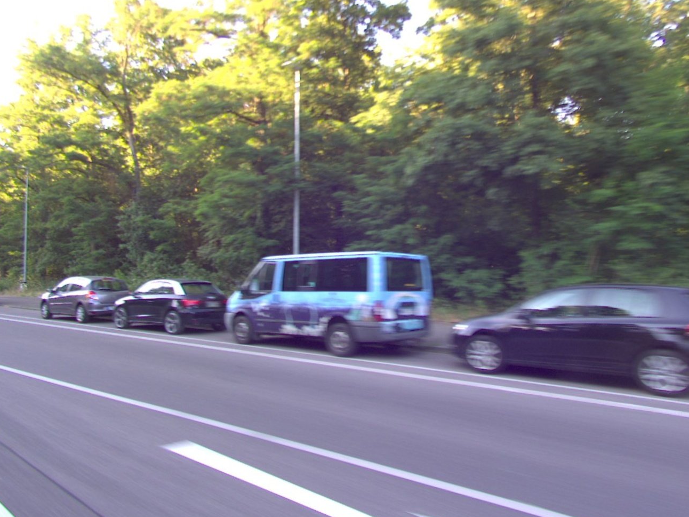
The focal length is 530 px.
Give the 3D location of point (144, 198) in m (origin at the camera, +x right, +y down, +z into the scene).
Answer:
(-10.65, -3.14, 28.98)

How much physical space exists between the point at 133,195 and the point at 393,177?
2114cm

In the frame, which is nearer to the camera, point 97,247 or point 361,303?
point 361,303

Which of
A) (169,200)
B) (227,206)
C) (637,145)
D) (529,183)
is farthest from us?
(169,200)

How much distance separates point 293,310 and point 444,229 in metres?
11.3

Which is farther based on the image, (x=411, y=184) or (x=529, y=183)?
(x=411, y=184)

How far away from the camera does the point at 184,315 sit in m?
13.8

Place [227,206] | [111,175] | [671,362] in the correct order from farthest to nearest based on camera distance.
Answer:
[111,175] → [227,206] → [671,362]

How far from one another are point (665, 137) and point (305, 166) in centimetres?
1292

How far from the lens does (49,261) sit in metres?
39.0

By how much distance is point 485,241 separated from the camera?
57.5 ft

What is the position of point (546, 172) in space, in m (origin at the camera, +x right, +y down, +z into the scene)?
(5.07, -2.10, 13.12)

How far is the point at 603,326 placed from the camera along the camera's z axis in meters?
7.33

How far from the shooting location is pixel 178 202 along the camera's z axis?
92.2 feet

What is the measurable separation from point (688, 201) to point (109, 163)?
2884cm

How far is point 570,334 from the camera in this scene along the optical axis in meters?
7.57

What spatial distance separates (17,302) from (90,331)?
18803mm

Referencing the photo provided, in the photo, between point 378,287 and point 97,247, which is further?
point 97,247

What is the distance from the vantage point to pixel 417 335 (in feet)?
33.9

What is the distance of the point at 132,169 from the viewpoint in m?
36.1

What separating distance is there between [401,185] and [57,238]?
1178 inches

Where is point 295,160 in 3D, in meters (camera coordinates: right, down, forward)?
(-1.76, -3.47, 19.45)

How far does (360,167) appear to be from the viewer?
20555 millimetres
